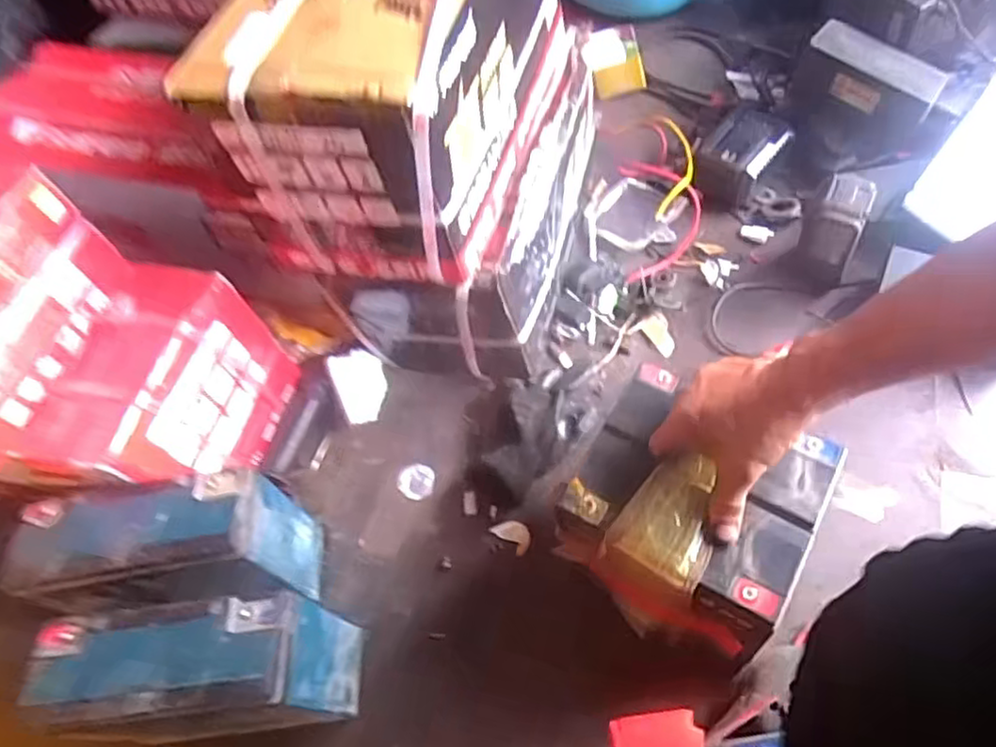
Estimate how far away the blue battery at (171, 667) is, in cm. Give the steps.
Opposite edges: (20, 689), (363, 651)
Physical size: about 27.6 cm
Size in pixels = sqrt((363 - 20)^2 + (689 - 651)^2) = 345 px
Focal length: about 690 px
Depth = focal length * physical size / size in pixels = 690 * 27.6 / 345 = 55.2 cm
